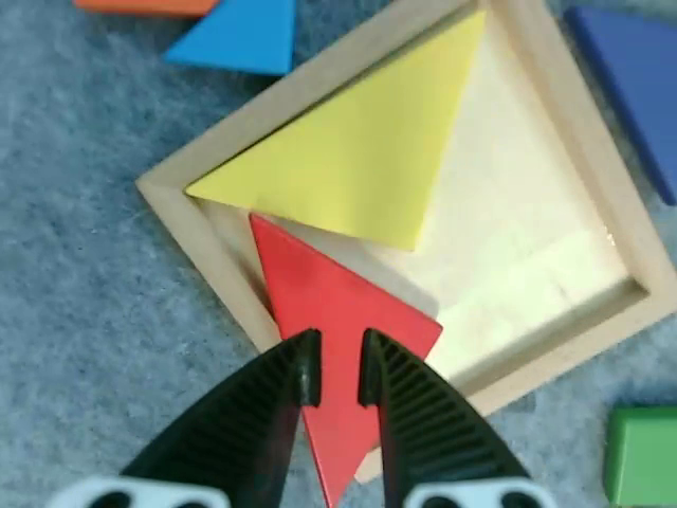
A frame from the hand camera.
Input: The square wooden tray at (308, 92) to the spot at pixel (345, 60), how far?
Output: 1.3 cm.
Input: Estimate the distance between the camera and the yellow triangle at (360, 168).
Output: 13.4 cm.
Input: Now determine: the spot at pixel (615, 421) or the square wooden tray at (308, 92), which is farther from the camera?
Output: The spot at pixel (615, 421).
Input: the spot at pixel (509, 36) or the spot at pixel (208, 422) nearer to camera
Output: The spot at pixel (208, 422).
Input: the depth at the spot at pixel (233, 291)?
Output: 14.3 cm.
